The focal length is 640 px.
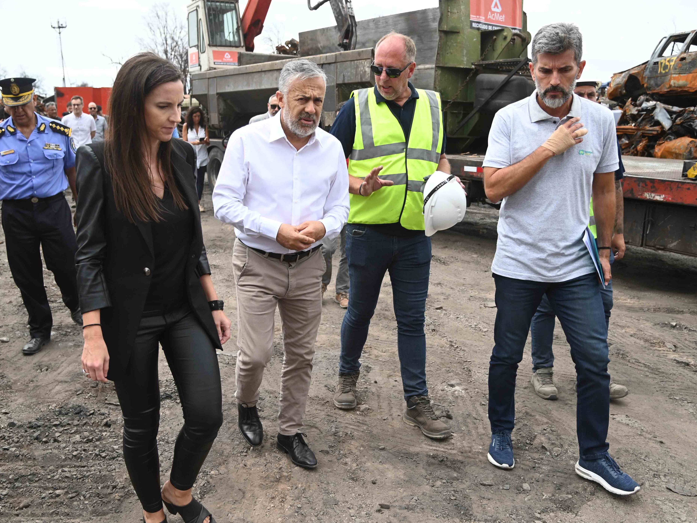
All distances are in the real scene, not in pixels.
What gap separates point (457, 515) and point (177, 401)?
1.89 m

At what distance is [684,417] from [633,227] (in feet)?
9.48

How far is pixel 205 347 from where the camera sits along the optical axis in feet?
7.98

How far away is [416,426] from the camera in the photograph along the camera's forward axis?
3617 millimetres

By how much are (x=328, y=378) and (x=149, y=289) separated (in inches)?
87.0

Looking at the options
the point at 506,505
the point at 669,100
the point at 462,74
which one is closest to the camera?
the point at 506,505

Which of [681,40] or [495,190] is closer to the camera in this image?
[495,190]

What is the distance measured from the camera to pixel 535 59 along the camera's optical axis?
9.33 feet

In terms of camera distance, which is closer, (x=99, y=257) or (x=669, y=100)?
(x=99, y=257)

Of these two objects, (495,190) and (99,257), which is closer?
(99,257)

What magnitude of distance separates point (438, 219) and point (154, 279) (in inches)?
58.7

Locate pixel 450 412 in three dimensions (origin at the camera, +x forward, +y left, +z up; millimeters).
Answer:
(3807, -608, -903)

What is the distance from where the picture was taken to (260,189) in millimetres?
2918

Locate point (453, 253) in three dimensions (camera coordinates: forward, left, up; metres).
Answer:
(8.14, -1.34, 0.11)

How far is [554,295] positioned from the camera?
9.70 feet

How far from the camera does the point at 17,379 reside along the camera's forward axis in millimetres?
4317

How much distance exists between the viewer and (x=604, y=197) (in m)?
3.07

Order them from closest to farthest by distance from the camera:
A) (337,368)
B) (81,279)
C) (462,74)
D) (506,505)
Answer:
(81,279), (506,505), (337,368), (462,74)

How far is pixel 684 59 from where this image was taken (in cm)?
1033

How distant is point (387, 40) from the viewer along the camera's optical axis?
3.32 meters

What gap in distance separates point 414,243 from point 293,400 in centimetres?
103

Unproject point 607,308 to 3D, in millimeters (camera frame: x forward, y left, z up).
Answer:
(3887, -1566, -283)

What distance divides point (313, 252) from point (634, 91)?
11.0 metres
